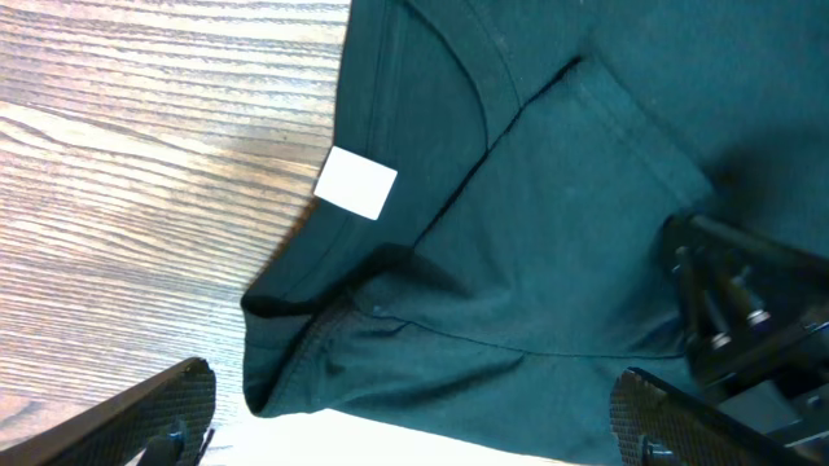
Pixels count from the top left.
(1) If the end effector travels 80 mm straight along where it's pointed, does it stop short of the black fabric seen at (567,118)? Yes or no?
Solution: yes
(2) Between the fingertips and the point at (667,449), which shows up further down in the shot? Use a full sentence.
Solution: In the shot, the point at (667,449) appears further down.
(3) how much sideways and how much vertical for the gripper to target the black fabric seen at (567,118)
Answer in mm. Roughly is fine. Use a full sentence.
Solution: Aligning the claw with the black fabric seen at (567,118) in the gripper frame takes 79 mm right and 30 mm up.
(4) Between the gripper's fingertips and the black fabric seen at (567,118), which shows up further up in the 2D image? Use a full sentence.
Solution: In the 2D image, the black fabric seen at (567,118) appears further up.
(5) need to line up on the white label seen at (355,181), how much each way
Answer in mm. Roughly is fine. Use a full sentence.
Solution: For the TCP to aim directly at the white label seen at (355,181), the required in-plane correction is 31 mm left and 1 mm up.
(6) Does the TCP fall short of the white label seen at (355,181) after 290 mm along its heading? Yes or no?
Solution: no
